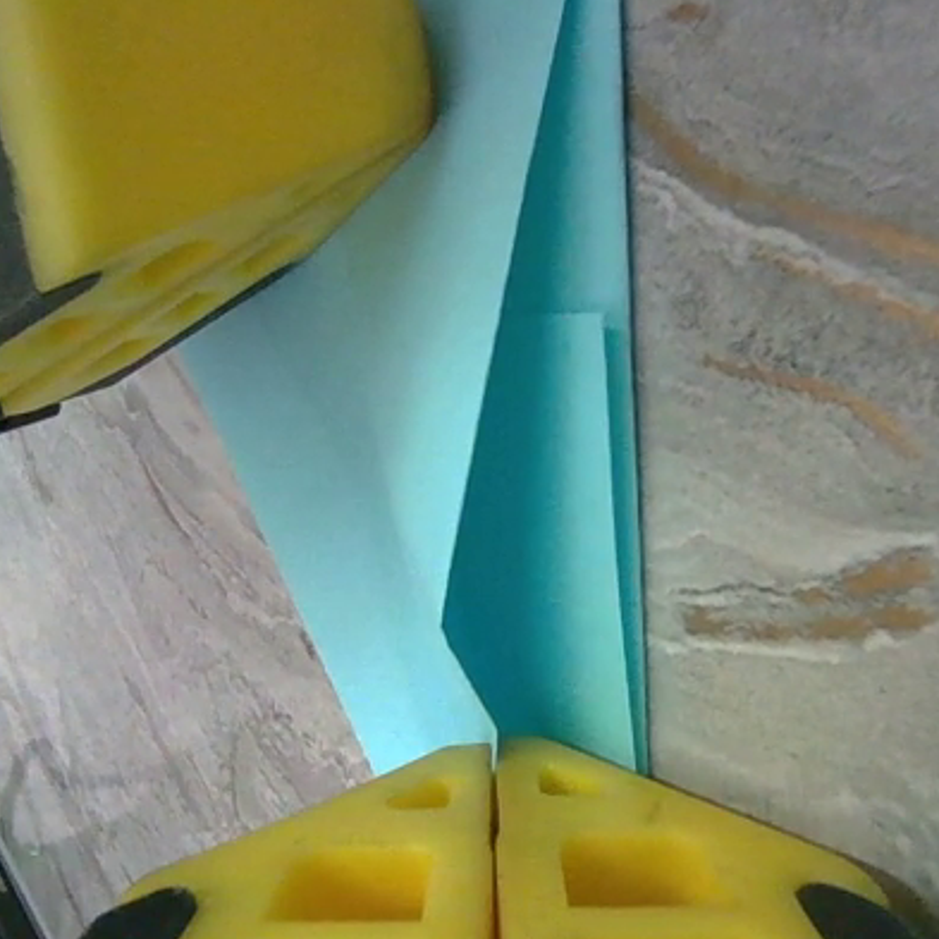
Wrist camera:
- How far are the gripper fingertips from the paper at 414,388?
- 4.3cm
